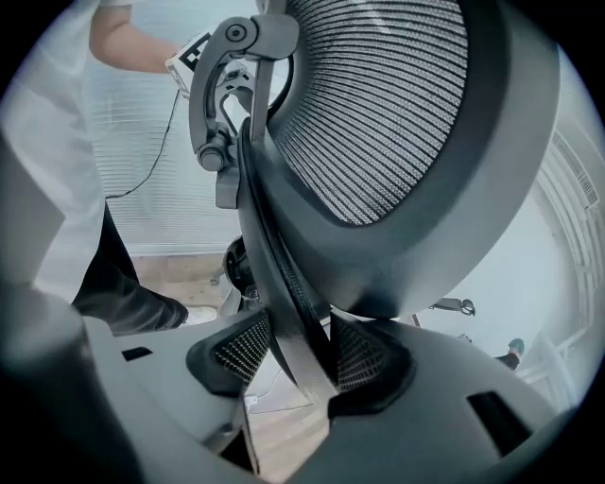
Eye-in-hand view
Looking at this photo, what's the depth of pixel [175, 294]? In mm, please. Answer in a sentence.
Looking through the camera, pixel [175, 294] is about 745 mm away.
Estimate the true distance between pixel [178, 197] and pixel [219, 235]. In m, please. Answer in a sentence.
Pixel [178, 197] and pixel [219, 235] sit about 0.386 m from each other.
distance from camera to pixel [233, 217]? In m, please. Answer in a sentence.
From the lens, pixel [233, 217] is about 0.915 m away.
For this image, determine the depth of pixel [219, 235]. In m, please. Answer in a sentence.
In this image, the depth of pixel [219, 235] is roughly 0.955 m.
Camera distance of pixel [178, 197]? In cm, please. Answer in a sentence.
The range from the camera to pixel [178, 197] is 69.9 cm.
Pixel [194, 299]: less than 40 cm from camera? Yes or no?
no
